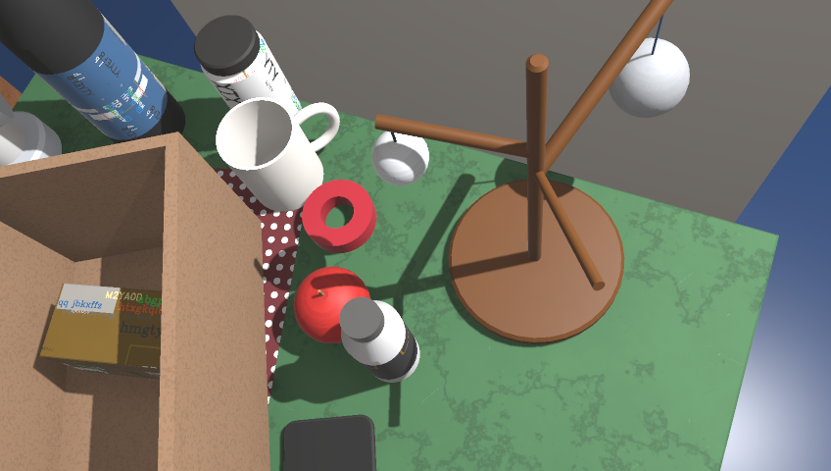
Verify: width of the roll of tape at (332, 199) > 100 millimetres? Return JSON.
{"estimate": false}

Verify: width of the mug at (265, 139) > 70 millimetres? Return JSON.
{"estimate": true}

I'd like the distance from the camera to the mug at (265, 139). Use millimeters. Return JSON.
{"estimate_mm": 666}

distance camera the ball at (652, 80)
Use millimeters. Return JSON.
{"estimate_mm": 476}

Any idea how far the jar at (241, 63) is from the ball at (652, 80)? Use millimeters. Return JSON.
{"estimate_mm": 329}

